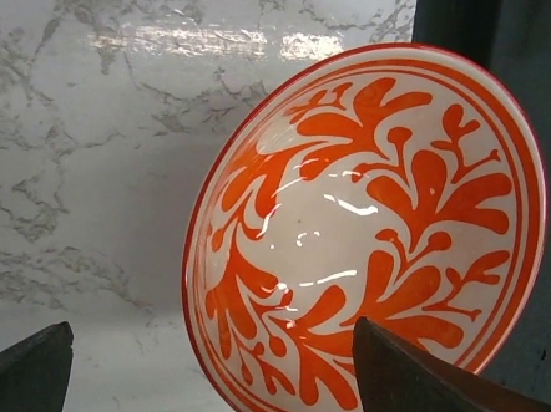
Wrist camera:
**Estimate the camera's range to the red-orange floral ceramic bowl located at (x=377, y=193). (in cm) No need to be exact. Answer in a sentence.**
The z-distance from the camera to the red-orange floral ceramic bowl is 17cm.

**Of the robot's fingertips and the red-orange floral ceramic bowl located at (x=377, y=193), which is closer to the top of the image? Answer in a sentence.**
The red-orange floral ceramic bowl located at (x=377, y=193) is closer to the top edge than the robot's fingertips.

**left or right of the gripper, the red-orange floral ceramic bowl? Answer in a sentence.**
In the photo, the red-orange floral ceramic bowl is found to the right of the gripper.

